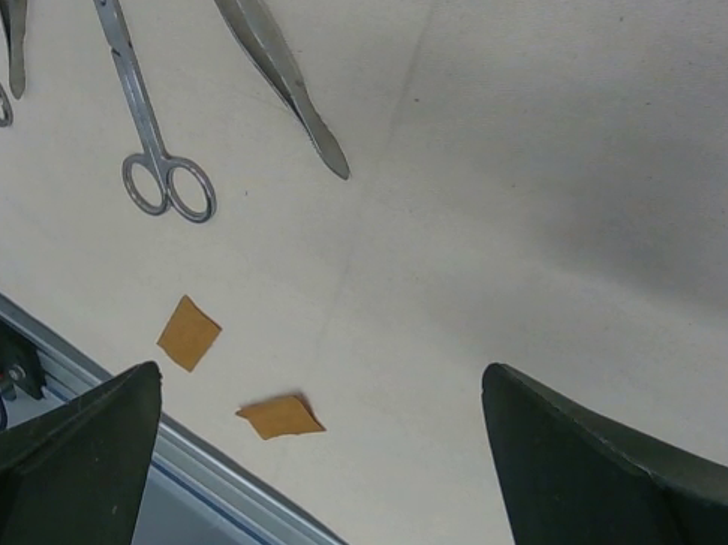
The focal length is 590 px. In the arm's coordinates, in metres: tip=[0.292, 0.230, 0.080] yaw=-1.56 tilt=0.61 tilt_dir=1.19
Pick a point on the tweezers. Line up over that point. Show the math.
Tweezers: pixel (243, 11)
Going straight down, the gripper lands at: (431, 256)
Error right in the picture ≈ -0.067 m
Error up in the picture ≈ 0.068 m
Picture right, in the arm's axes = (cos(yaw), sin(yaw)) = (cos(-1.56), sin(-1.56)) = (0.011, -1.000)
Picture up, in the arm's axes = (-sin(yaw), cos(yaw)) = (1.000, 0.011)
Move = error right × picture right + error up × picture up = -0.067 × (0.011, -1.000) + 0.068 × (1.000, 0.011) = (0.067, 0.068) m
New position = tip + move = (0.292, 0.230) + (0.067, 0.068) = (0.359, 0.298) m
Length of the move = √(0.067² + 0.068²) = 0.095 m
Lined up to begin with (within 0.02 m)? 0.095 ≥ 0.02, so no
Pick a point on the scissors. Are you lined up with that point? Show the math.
Scissors: pixel (153, 157)
Going straight down, the gripper lands at: (431, 256)
Error right in the picture ≈ -0.126 m
Error up in the picture ≈ 0.004 m
Picture right, in the arm's axes = (cos(yaw), sin(yaw)) = (cos(-1.56), sin(-1.56)) = (0.011, -1.000)
Picture up, in the arm's axes = (-sin(yaw), cos(yaw)) = (1.000, 0.011)
Move = error right × picture right + error up × picture up = -0.126 × (0.011, -1.000) + 0.004 × (1.000, 0.011) = (0.003, 0.126) m
New position = tip + move = (0.292, 0.230) + (0.003, 0.126) = (0.295, 0.356) m
Length of the move = √(0.003² + 0.126²) = 0.126 m
Lined up (within 0.02 m)? 0.126 ≥ 0.02, so no
